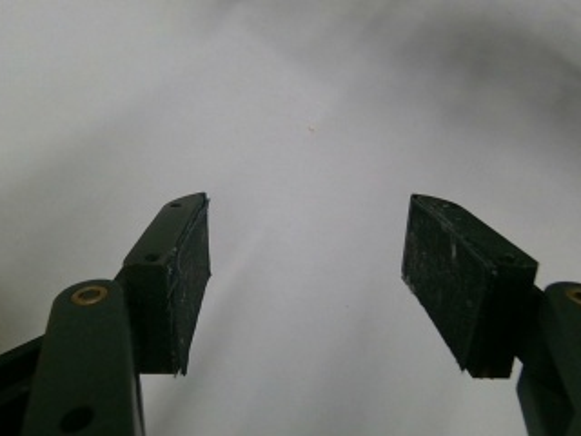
* **the spot at (342, 382) distance from lens:** 168 mm.
* **more remote of the spot at (146, 102) and the spot at (391, 64):** The spot at (391, 64).
* **the spot at (565, 106) depth from viewpoint:** 309 mm.
* **the spot at (276, 126) distance from viewpoint:** 214 mm.
* **3D distance between the spot at (551, 227) and the spot at (565, 106):** 118 mm.
* **straight-line distance the spot at (276, 126) to the spot at (342, 382):** 131 mm.
* **the spot at (140, 39) vs the spot at (551, 227) closest:** The spot at (140, 39).
